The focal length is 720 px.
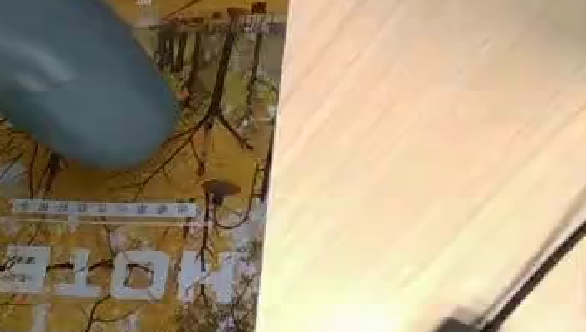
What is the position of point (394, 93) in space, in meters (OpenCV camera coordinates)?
(0.038, -0.027, 0.299)

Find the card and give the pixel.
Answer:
[138,185]

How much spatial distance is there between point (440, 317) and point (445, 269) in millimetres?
35

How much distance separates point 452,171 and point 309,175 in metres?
0.074

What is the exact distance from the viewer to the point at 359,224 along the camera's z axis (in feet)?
1.076

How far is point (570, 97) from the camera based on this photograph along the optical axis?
34.9 cm

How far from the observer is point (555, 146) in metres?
0.363

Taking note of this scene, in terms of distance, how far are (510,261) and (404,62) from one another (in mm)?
152

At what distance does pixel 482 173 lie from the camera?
349 mm

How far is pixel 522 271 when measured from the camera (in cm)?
40.3

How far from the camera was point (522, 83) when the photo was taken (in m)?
0.331

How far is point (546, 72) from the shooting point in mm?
334

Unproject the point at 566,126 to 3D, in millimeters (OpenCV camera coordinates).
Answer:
(122, -16, 359)

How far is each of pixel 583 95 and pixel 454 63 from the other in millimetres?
81

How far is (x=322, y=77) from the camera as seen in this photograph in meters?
0.279
